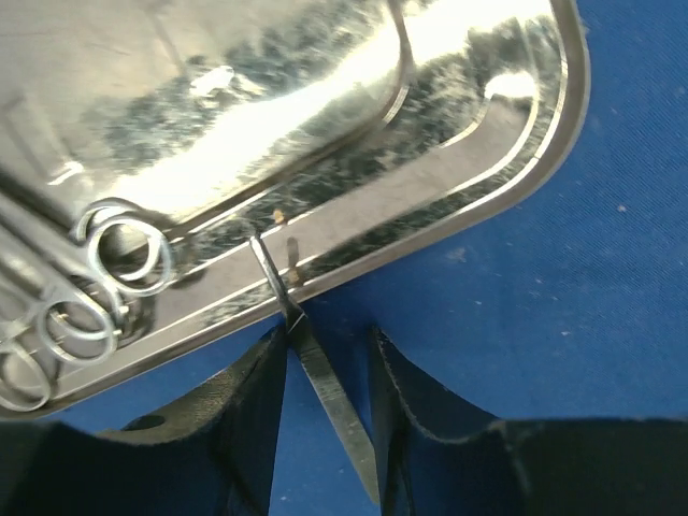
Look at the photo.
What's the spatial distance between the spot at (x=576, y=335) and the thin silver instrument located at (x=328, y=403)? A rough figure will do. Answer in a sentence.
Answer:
Measured point to point, the spot at (x=576, y=335) and the thin silver instrument located at (x=328, y=403) are 9 cm apart.
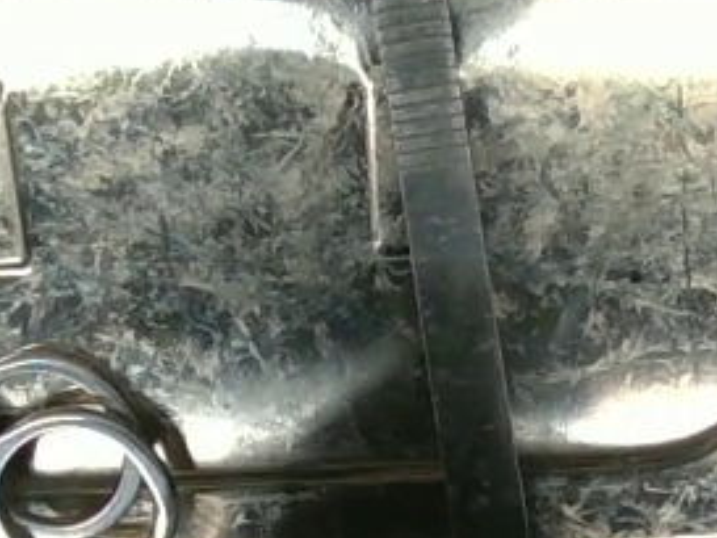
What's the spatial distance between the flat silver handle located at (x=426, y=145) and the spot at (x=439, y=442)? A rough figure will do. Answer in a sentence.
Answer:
Measured point to point, the flat silver handle located at (x=426, y=145) and the spot at (x=439, y=442) are 4 cm apart.
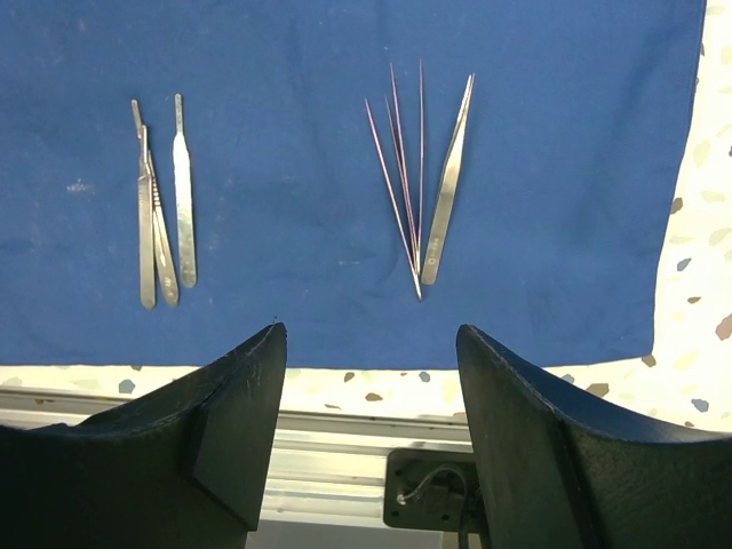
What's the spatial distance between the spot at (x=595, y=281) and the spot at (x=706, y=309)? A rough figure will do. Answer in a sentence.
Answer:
Measured point to point, the spot at (x=595, y=281) and the spot at (x=706, y=309) are 8 cm apart.
